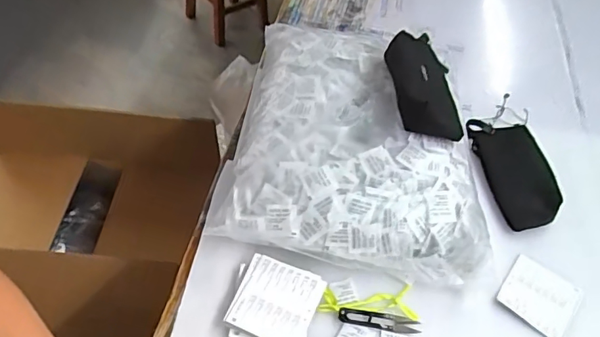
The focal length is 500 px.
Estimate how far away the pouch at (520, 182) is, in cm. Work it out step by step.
Opposite edges: (476, 119), (525, 230)
Physical span ≈ 19.0 cm
Span in pixels = √((525 - 476)² + (230 - 119)²) = 121 px
Depth = focal length × physical span / span in pixels = 500 × 19.0 / 121 = 78.5 cm
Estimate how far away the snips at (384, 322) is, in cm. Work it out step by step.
Opposite edges: (338, 314), (419, 330)
Physical span ≈ 10.5 cm
Span in pixels = √((419 - 338)² + (330 - 314)²) = 83 px
Depth = focal length × physical span / span in pixels = 500 × 10.5 / 83 = 63.3 cm
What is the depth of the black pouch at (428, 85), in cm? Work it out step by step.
Opposite edges: (405, 30), (436, 138)
Physical span ≈ 16.6 cm
Span in pixels = √((436 - 405)² + (138 - 30)²) = 112 px
Depth = focal length × physical span / span in pixels = 500 × 16.6 / 112 = 74.1 cm
